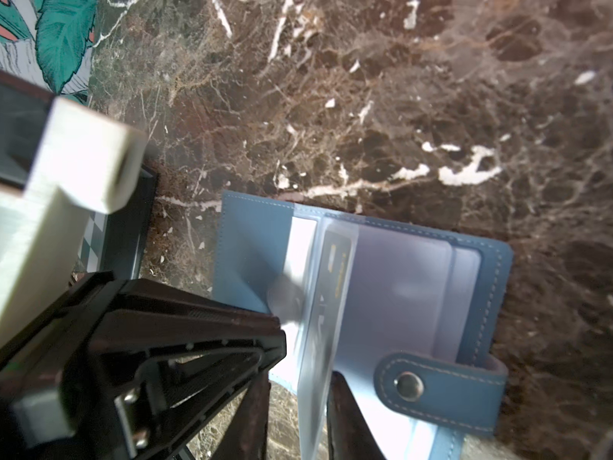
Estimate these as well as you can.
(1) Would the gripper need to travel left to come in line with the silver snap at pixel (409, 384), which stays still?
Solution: No.
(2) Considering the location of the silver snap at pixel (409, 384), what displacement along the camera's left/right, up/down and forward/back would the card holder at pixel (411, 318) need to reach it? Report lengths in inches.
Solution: Left 0.4 inches, down 0.6 inches, back 0.8 inches.
